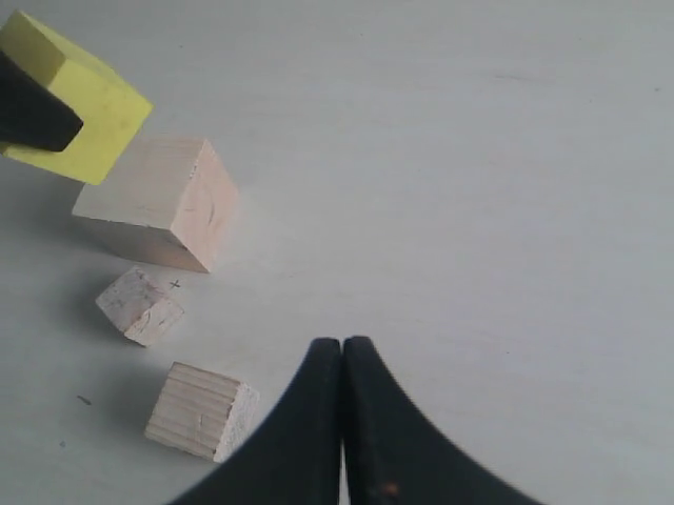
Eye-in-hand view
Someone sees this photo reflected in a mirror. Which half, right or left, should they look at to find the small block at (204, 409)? right
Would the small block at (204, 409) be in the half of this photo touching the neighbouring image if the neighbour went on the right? no
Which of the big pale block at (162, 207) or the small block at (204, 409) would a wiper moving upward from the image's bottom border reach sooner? the small block
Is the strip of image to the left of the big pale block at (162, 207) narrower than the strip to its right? yes
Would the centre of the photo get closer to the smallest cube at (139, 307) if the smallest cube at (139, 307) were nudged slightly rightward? yes
